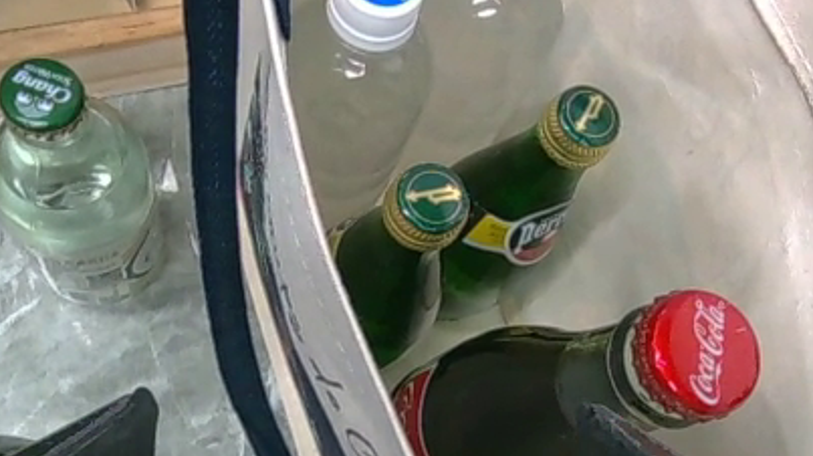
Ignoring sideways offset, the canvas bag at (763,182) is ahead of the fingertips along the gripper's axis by 5 inches.
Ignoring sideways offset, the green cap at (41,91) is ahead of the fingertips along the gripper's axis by 6 inches.
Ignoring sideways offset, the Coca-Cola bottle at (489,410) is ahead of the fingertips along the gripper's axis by 2 inches.
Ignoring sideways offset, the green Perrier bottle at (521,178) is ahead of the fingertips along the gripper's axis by 7 inches.
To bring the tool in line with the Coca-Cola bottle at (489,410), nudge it right.
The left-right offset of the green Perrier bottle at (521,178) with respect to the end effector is 2 inches right.
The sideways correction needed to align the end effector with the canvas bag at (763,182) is 5 inches right.
